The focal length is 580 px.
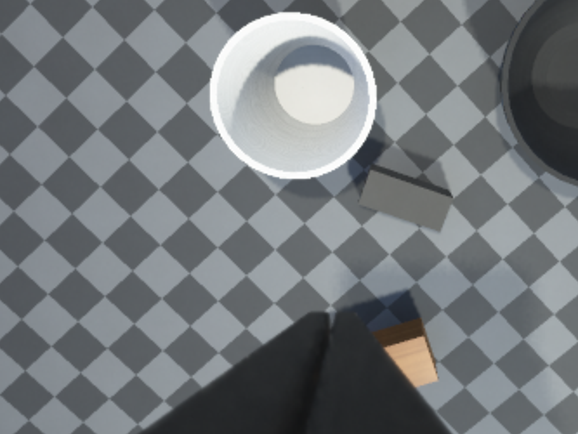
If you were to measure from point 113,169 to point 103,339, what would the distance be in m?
0.110

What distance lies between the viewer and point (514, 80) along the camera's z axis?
29.8 cm

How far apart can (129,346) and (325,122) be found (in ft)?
0.625

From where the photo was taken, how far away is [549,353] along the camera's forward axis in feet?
1.180

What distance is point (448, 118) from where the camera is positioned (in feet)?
1.073

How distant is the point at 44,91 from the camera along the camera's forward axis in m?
0.361

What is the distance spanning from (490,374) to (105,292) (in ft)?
0.809

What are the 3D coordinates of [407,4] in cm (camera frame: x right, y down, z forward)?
(6.6, -12.0, 31.2)

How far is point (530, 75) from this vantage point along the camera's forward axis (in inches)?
12.05

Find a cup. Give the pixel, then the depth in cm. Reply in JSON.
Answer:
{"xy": [292, 96], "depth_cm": 33.4}

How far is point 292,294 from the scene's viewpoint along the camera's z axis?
374mm

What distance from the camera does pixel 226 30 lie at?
33.3 cm

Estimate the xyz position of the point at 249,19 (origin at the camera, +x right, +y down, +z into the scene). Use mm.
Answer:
(-23, -112, 329)

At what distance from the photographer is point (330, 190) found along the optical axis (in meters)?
0.351

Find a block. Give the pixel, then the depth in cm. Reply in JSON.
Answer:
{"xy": [405, 197], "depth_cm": 32.7}
